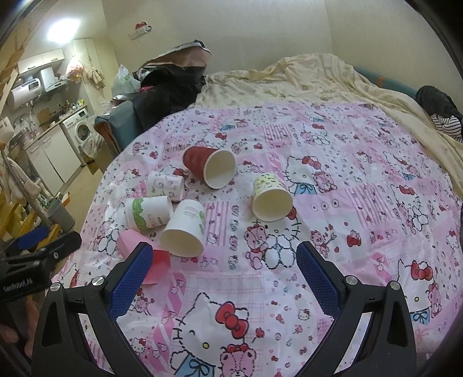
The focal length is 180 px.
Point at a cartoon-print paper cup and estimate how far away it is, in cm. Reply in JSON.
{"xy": [272, 202], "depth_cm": 29.2}
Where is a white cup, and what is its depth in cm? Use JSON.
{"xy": [143, 212], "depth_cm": 29.8}
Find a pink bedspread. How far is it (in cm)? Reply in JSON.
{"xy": [261, 322], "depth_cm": 18.1}
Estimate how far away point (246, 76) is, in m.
1.22
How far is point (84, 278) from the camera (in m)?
0.24
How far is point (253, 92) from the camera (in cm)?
97.5
